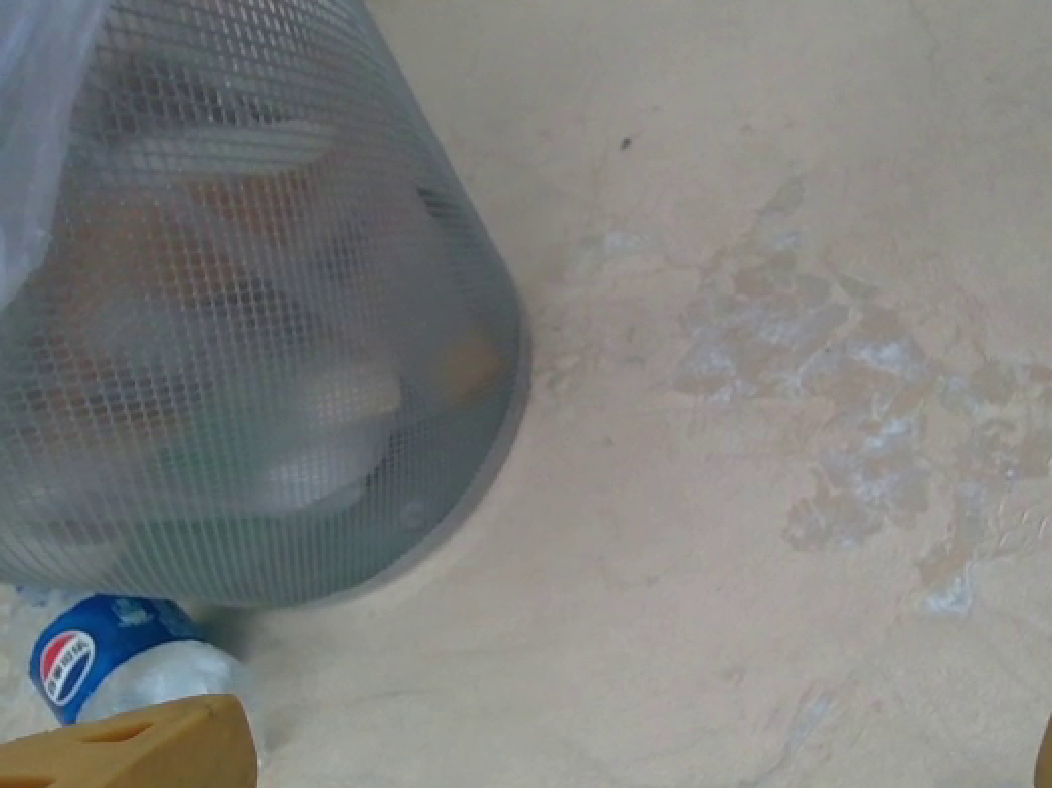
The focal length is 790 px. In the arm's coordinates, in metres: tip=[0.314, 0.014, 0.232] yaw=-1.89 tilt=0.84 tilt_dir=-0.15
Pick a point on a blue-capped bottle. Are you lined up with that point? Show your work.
Blue-capped bottle: at (105, 656)
Spot straight below the gripper: (760, 740)
Error right in the image ≈ -0.238 m
Error up in the image ≈ 0.029 m
Image right, in the arm's axes = (cos(yaw), sin(yaw)) = (cos(-1.89), sin(-1.89)) = (-0.314, -0.949)
Image up, in the arm's axes = (-sin(yaw), cos(yaw)) = (0.949, -0.314)
Move = error right × image right + error up × image up = -0.238 × (-0.314, -0.949) + 0.029 × (0.949, -0.314) = (0.102, 0.217) m
New position = tip + move = (0.314, 0.014) + (0.102, 0.217) = (0.416, 0.231) m
Distance to move = √(0.102² + 0.217²) = 0.240 m
Lined up (within 0.02 m)? 0.240 ≥ 0.02, so no
